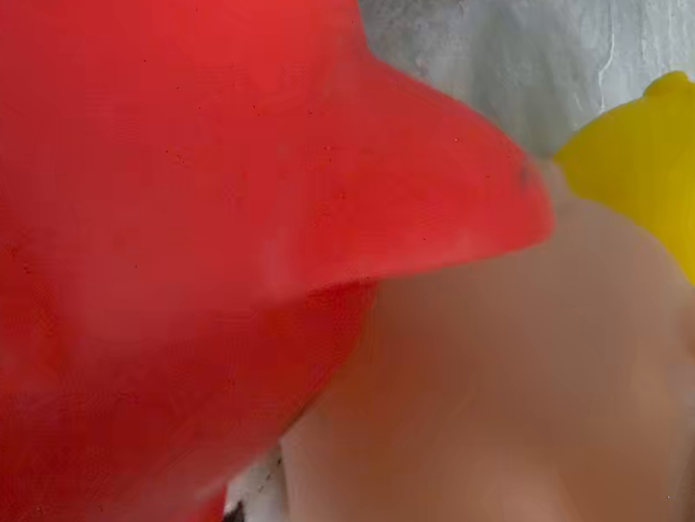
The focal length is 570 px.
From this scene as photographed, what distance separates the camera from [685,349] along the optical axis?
108 millimetres

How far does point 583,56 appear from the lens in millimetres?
298

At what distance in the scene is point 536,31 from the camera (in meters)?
0.269

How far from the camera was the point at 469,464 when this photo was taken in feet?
0.337

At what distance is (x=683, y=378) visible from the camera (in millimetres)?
104

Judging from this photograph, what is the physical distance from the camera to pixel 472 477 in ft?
0.336

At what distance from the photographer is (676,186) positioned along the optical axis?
186 mm
